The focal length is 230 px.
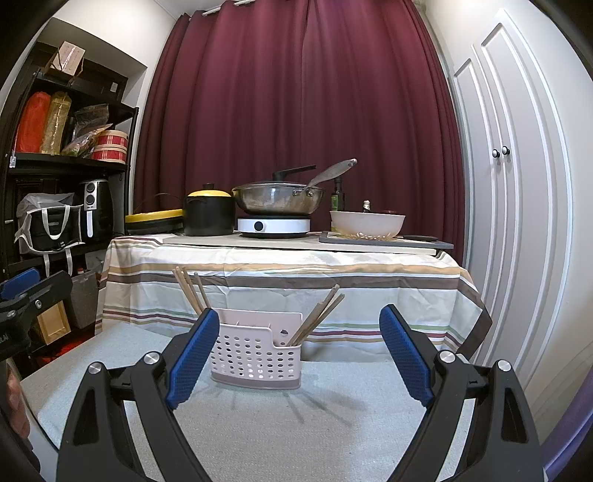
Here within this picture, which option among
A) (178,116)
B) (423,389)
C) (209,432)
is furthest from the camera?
(178,116)

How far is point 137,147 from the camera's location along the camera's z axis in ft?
3.260

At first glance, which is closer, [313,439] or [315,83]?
[313,439]

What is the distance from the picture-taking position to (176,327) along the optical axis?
0.641 meters

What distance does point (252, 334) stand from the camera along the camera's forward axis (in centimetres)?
36.3

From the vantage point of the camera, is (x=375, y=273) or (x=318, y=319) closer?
(x=318, y=319)

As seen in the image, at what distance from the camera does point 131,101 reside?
0.896 m

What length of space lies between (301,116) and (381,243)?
0.757m

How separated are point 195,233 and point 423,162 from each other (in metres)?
1.038

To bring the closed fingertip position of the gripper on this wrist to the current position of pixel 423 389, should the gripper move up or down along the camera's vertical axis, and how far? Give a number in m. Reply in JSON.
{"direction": "down", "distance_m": 0.017}

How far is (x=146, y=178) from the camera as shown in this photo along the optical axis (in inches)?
41.44

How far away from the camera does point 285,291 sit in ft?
1.856

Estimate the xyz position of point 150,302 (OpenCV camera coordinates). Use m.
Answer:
(-0.503, 0.179, 0.638)

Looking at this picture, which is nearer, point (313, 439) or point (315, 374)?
point (313, 439)

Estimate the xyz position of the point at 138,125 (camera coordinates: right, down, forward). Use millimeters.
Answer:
(-963, -746, 955)

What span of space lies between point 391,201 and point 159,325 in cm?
110.7

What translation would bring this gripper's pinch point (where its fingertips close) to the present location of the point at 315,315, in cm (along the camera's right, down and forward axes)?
(2.4, 6.4, 21.0)

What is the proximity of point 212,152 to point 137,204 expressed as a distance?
546mm

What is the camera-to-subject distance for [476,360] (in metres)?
0.691

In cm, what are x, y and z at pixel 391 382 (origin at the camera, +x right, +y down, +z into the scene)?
(19.3, 27.6, 38.4)

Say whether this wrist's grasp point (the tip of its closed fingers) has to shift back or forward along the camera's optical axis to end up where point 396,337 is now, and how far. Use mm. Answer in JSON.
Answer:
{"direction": "back", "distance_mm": 34}

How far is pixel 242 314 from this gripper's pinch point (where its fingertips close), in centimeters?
32.9

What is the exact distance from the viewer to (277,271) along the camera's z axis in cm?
56.6

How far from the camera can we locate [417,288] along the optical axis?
50.9cm

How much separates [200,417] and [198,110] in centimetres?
135.6

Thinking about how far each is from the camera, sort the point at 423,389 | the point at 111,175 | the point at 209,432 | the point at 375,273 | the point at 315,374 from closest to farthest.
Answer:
the point at 423,389
the point at 209,432
the point at 315,374
the point at 375,273
the point at 111,175

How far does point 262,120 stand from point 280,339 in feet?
3.411
